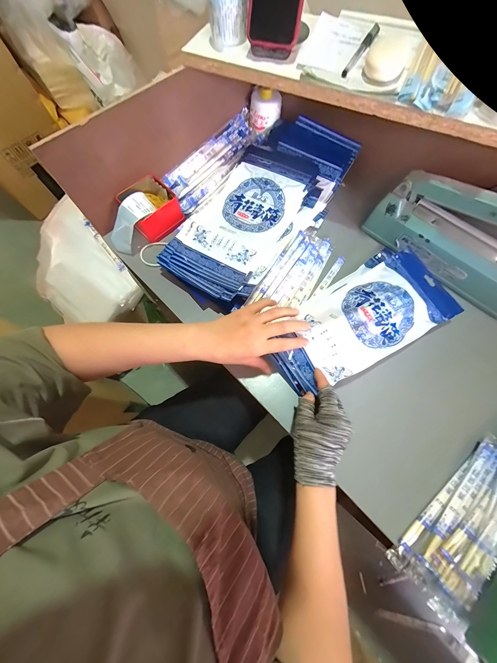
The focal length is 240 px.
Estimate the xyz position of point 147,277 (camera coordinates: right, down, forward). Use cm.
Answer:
(-35.2, -18.9, 85.0)

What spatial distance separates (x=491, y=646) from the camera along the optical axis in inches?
9.97

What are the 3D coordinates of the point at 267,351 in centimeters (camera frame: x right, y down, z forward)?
(2.9, 3.0, 35.8)

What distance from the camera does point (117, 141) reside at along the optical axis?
0.470m

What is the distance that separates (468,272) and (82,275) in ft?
3.271

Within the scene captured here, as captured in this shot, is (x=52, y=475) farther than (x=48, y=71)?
No

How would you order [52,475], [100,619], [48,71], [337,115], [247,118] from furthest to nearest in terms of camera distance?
[48,71] > [247,118] > [337,115] > [52,475] > [100,619]

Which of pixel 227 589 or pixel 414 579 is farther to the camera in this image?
pixel 414 579

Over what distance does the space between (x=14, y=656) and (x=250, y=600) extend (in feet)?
0.537

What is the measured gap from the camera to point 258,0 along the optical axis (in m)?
0.354

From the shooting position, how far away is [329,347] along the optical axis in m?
0.383

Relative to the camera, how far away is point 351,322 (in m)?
0.391

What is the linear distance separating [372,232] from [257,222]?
239 mm

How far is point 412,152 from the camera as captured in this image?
1.408 ft

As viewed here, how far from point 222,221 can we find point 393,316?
14.27 inches

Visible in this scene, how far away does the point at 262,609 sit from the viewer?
213mm

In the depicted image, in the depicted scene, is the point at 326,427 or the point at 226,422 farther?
the point at 226,422

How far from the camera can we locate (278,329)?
0.350 metres

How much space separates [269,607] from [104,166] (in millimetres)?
723

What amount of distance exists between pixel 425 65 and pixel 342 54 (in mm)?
127

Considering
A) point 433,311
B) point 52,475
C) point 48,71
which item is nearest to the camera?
point 52,475

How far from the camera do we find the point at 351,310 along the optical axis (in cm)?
40.6

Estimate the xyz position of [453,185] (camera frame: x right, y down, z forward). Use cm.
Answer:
(32.6, -23.3, 38.6)
